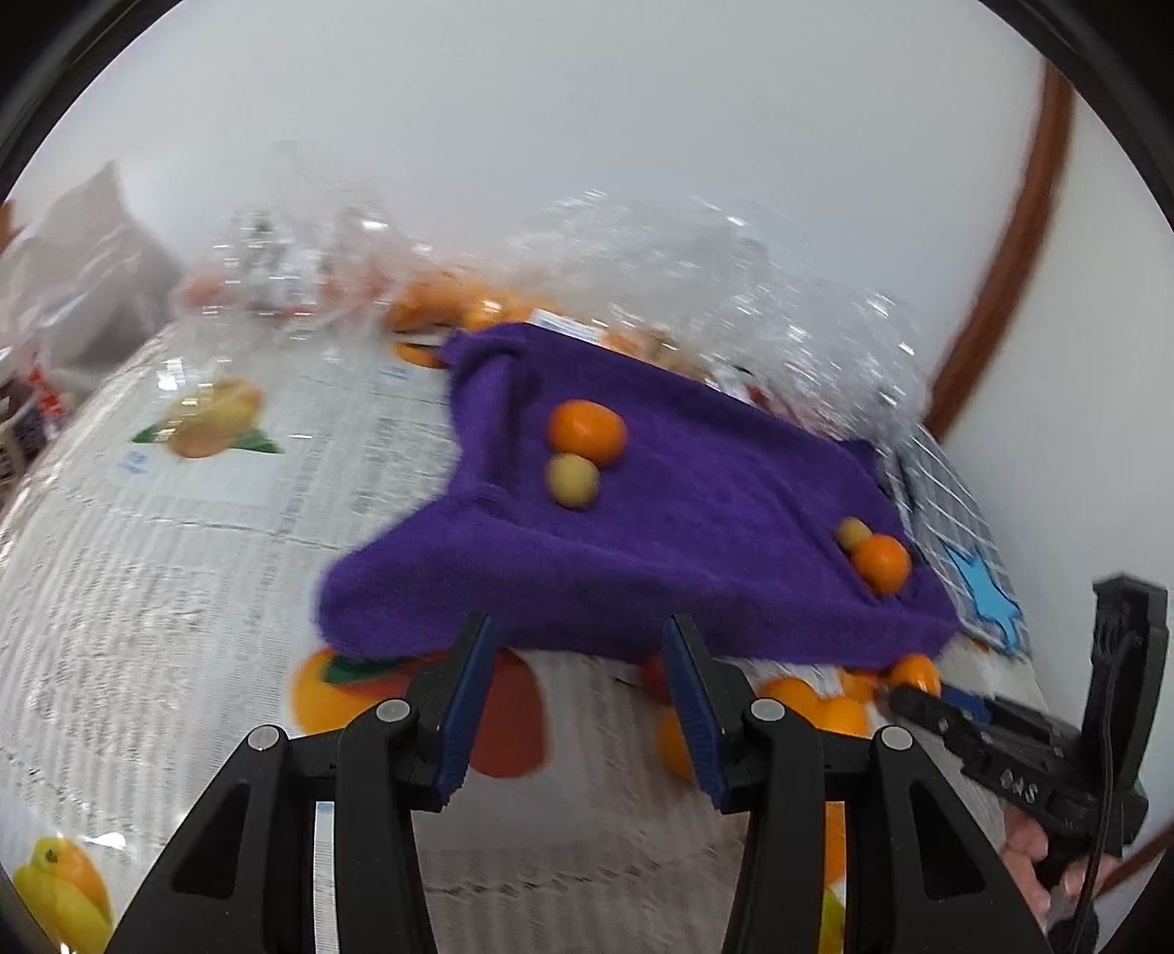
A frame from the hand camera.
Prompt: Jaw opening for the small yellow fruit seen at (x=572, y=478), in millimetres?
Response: 24 millimetres

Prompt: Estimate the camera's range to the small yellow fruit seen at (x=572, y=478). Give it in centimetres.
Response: 21.0 centimetres

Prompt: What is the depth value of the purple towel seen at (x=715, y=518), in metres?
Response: 0.261 metres

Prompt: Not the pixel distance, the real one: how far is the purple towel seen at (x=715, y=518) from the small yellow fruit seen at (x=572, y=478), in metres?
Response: 0.101 metres

